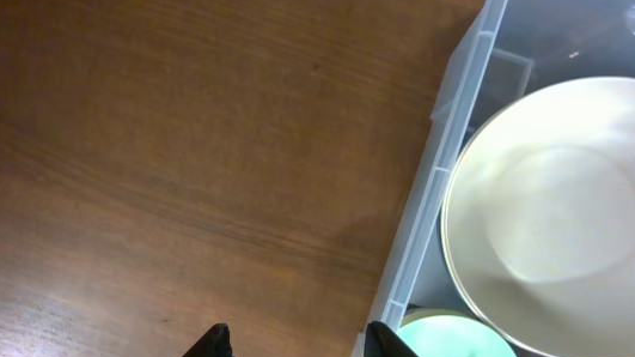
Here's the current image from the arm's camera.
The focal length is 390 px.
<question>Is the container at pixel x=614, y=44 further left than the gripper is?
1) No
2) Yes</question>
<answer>1</answer>
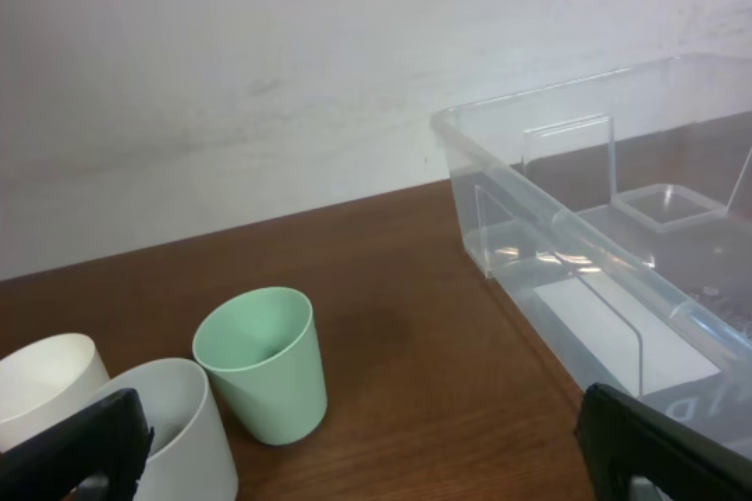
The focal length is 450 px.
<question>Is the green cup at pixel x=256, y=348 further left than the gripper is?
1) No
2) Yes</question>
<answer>2</answer>
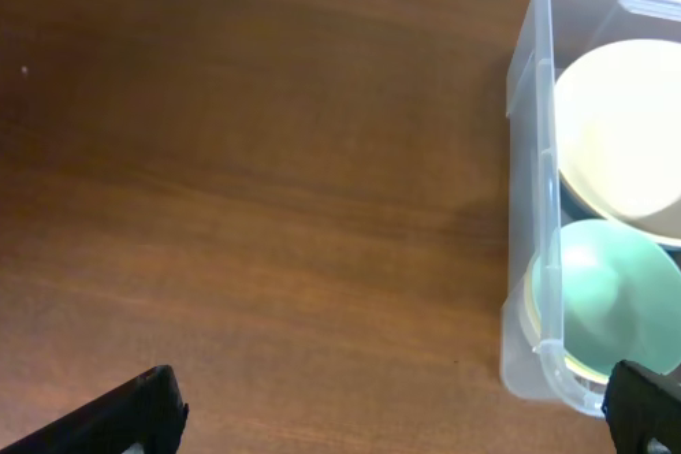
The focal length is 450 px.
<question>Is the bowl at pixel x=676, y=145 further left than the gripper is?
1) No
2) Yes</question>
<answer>1</answer>
